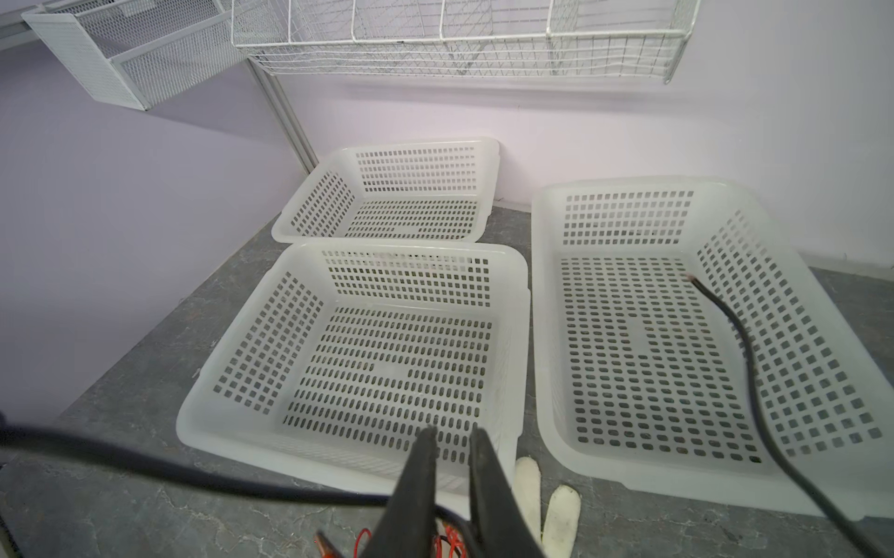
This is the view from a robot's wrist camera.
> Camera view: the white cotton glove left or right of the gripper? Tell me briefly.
The white cotton glove? right.
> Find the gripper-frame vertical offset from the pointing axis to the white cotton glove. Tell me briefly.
I'd say 24.6 cm down.
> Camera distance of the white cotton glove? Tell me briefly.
I'd say 30.4 cm.
